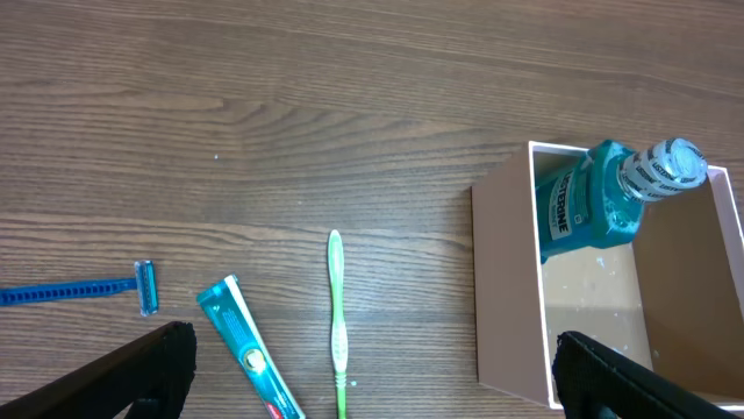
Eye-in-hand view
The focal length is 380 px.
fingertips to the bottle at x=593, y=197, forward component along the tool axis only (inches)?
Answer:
6.4 inches
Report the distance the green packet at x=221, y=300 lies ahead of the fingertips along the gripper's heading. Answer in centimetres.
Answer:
16.8 centimetres
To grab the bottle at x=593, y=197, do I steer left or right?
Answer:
Right
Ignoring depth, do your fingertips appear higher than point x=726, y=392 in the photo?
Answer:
Yes
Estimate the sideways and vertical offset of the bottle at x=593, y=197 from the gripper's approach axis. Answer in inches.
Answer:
Right: 5.9 inches; down: 1.3 inches
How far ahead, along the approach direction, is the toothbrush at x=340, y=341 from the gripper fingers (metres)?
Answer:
0.160 metres
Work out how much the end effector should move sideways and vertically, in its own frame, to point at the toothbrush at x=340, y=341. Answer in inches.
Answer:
Left: 1.1 inches; down: 6.3 inches
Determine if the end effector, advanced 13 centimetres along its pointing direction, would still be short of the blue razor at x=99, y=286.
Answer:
Yes
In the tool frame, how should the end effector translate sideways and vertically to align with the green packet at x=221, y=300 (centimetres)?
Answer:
Left: 12.1 centimetres; down: 12.6 centimetres
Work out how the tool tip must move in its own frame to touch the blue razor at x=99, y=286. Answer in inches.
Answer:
Left: 8.4 inches; down: 4.3 inches; forward: 6.5 inches
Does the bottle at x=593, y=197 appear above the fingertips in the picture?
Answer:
Yes
